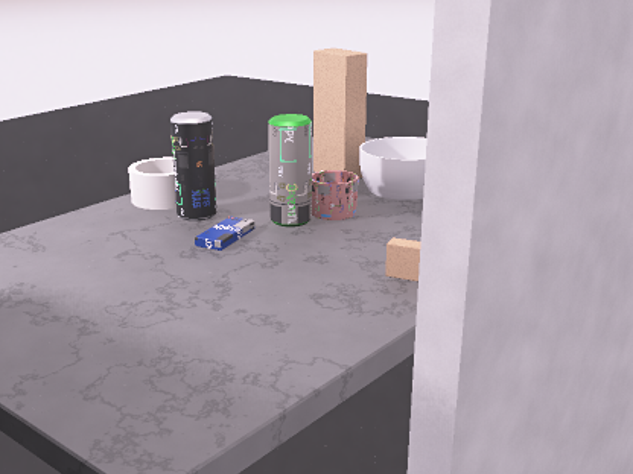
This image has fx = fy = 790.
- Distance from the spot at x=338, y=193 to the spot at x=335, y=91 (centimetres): 20.9
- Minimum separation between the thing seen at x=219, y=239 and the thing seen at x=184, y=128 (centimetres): 3.5
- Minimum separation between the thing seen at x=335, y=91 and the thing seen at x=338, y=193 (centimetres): 10.7
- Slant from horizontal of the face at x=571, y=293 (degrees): 90
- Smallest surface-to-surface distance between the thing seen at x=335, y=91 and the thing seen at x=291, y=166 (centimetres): 15.8
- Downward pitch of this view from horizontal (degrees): 21
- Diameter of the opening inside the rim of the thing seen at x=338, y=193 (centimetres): 5.8
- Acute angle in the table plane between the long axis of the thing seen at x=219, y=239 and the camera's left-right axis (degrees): 65
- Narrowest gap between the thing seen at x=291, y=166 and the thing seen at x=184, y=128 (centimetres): 7.5
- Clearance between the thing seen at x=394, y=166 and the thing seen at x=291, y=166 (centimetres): 11.7
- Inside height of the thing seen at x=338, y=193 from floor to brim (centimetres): 4.6
